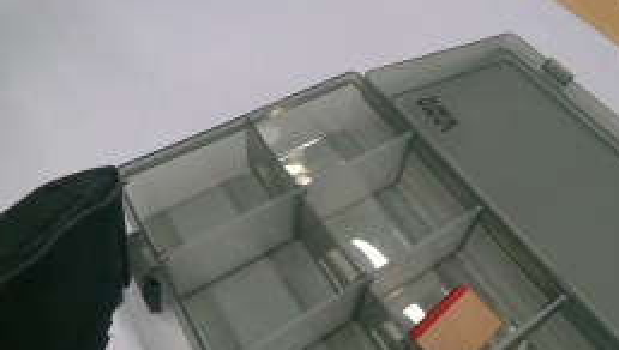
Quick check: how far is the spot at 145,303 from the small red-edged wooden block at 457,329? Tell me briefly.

Straight line: 13.5 cm.

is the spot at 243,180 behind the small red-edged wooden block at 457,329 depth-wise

Yep.

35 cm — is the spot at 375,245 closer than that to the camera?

Yep.

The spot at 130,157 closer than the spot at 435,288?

Nope.

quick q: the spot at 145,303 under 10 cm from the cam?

Nope.

